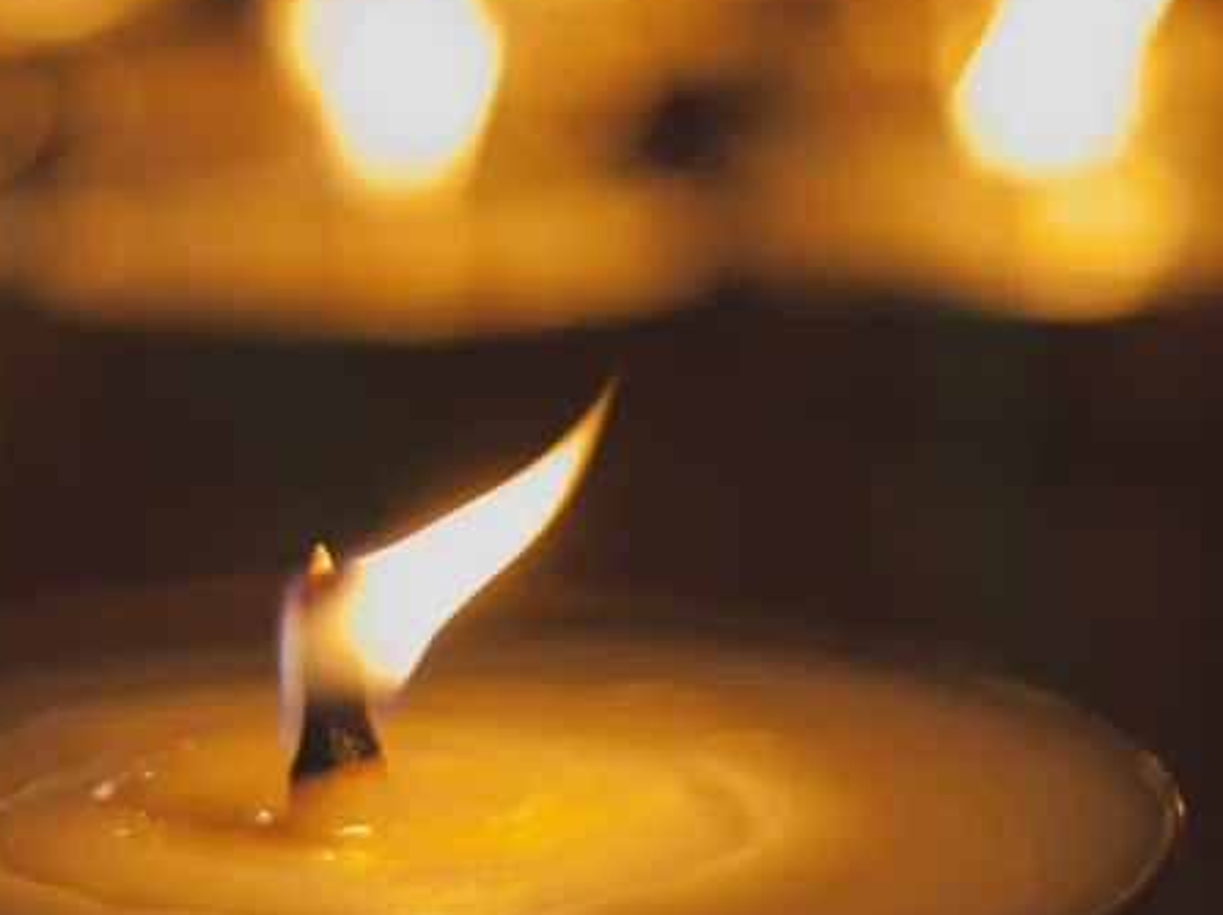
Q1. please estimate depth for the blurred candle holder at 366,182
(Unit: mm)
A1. 494

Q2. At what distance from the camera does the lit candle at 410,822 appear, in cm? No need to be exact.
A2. 25

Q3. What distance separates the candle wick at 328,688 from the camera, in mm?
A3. 255

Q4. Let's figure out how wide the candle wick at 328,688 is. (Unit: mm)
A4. 3

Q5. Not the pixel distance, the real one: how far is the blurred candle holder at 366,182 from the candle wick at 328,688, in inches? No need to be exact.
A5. 10

